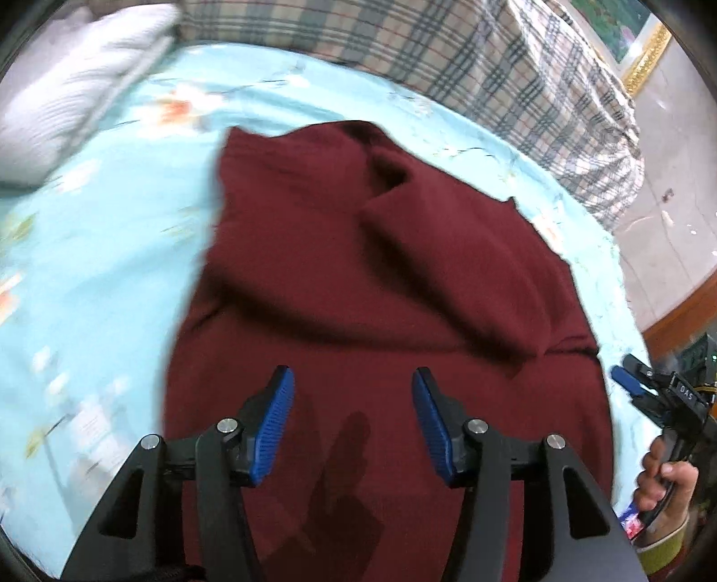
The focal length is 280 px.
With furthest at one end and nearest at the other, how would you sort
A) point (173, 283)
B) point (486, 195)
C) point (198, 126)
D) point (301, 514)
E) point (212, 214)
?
point (486, 195) > point (198, 126) > point (212, 214) > point (173, 283) > point (301, 514)

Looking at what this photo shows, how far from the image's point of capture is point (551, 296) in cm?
26.9

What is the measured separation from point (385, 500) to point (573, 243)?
56.2 centimetres

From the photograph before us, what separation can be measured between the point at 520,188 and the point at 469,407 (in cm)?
41.2

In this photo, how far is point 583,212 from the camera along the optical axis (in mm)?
529

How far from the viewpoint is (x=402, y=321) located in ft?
0.567

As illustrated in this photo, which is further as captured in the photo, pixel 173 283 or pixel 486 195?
pixel 486 195

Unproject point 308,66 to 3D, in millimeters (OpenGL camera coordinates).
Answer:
(-66, 305, -281)

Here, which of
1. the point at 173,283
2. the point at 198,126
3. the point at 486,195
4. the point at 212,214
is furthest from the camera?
the point at 486,195

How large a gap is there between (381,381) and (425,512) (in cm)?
8.2

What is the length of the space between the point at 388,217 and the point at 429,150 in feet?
0.647

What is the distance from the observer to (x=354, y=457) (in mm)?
120

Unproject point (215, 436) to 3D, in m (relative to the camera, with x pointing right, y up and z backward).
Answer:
(-0.041, -0.042, -0.064)

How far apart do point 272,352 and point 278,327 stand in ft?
0.045

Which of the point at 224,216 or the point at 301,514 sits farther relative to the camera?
the point at 224,216

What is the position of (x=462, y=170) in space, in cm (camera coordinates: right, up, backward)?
(14.2, 16.5, -33.7)

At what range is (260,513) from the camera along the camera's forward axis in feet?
0.292

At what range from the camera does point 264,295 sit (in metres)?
0.137

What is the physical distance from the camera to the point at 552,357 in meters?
0.237

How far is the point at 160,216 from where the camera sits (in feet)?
0.470

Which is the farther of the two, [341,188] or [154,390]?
[341,188]

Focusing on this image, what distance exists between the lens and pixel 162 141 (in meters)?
0.170

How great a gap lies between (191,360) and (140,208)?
0.372 ft
